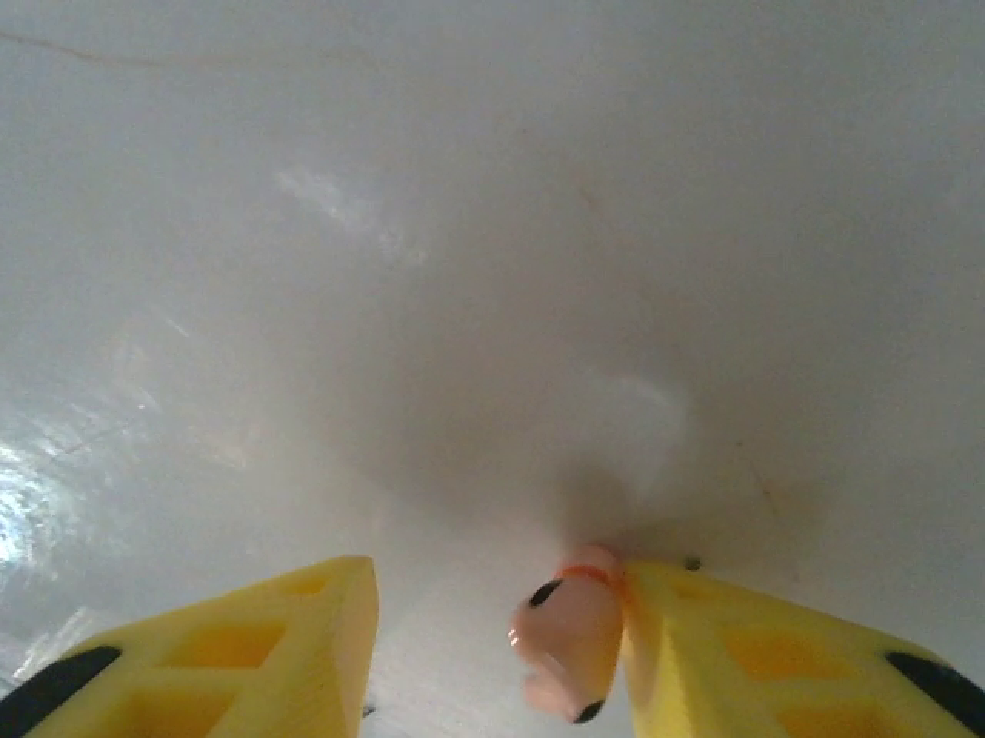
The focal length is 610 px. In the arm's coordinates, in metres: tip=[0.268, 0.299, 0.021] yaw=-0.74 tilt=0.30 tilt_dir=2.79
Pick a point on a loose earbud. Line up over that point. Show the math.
Loose earbud: pixel (568, 651)
Going straight down, the gripper lands at: (510, 549)
Error right in the image ≈ 0.012 m
Error up in the image ≈ 0.005 m (measured in the arm's xy plane; from this camera angle, the point appears below the landing spot)
Image right, in the arm's axes = (cos(yaw), sin(yaw)) = (cos(-0.74), sin(-0.74)) = (0.738, -0.674)
Image up, in the arm's axes = (-sin(yaw), cos(yaw)) = (0.674, 0.738)
Move = error right · image right + error up · image up = 0.012 · (0.738, -0.674) + 0.005 · (0.674, 0.738) = (0.012, -0.004) m
Goal = tip + move = (0.268, 0.299) + (0.012, -0.004) = (0.280, 0.295) m
Distance to move = √(0.012² + (-0.004)²) = 0.013 m
Lined up before moving (within 0.02 m)? 0.013 < 0.02, so yes
